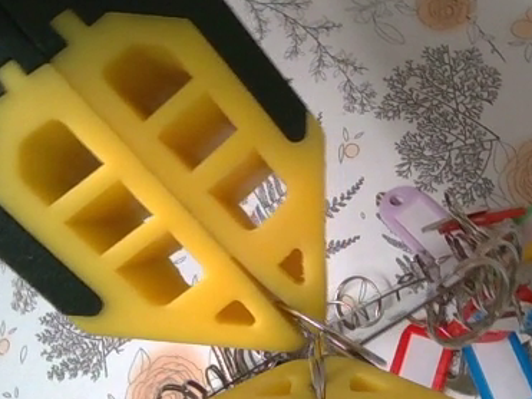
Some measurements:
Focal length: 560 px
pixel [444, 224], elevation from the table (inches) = 0
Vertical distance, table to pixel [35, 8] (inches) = 8
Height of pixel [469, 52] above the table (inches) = 0
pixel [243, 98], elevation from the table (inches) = 7
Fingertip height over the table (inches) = 6
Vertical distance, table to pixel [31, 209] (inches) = 7
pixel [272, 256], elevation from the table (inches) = 6
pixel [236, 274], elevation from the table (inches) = 6
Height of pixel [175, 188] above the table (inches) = 7
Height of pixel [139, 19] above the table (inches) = 7
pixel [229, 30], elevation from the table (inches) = 7
